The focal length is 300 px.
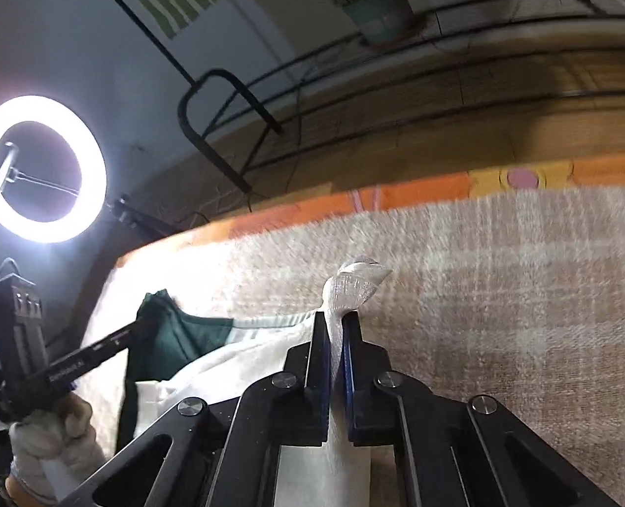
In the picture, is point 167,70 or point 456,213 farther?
point 167,70

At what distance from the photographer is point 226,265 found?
0.23 m

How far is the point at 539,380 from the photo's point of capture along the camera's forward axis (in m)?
0.08

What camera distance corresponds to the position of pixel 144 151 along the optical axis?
1.79m

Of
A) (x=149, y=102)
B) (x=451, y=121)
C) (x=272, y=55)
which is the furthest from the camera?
(x=149, y=102)

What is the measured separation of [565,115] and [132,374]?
32.69 inches

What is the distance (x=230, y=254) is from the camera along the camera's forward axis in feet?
0.75

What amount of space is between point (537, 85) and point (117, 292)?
3.178 feet

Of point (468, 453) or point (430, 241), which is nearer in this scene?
point (468, 453)

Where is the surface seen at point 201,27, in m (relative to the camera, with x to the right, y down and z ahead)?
(-0.484, -0.927, 0.936)

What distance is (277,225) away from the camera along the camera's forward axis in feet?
0.70

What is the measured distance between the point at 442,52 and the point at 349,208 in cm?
92.3

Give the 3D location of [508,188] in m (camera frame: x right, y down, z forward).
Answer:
(0.094, -0.031, 0.121)

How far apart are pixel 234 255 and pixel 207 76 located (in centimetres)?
86.8

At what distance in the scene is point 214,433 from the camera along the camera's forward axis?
6.7 centimetres

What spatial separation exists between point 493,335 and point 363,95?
3.107 ft

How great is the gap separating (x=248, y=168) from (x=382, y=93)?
1.706 ft

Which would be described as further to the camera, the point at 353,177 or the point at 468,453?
the point at 353,177

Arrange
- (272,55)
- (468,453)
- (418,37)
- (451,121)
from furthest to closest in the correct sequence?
(272,55) > (451,121) > (418,37) > (468,453)

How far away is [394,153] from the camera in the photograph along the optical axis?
65.6 cm

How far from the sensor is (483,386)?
0.288 feet

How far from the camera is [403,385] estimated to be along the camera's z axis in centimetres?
7.3

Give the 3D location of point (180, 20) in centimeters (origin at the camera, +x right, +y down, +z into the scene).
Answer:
(-36.7, -60.6, 56.7)
